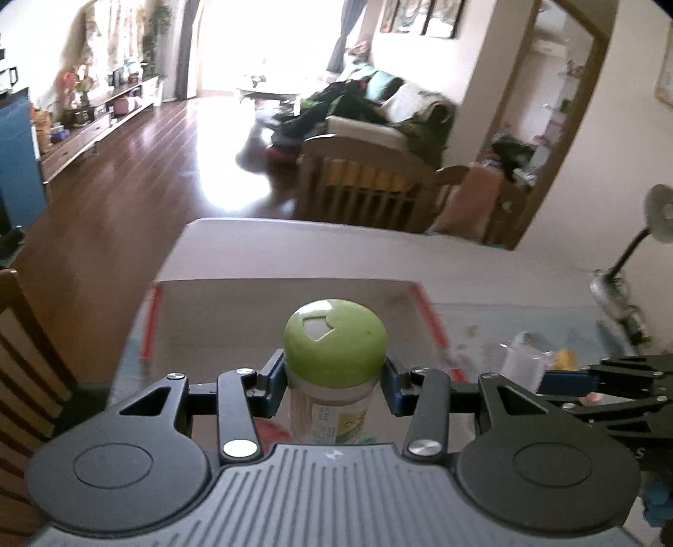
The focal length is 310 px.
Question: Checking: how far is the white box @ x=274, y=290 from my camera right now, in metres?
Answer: roughly 0.314 m

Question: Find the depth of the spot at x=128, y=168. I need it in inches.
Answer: roughly 79.3 in

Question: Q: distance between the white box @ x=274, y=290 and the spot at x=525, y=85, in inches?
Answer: roughly 206.6 in

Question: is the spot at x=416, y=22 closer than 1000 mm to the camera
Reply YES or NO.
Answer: NO

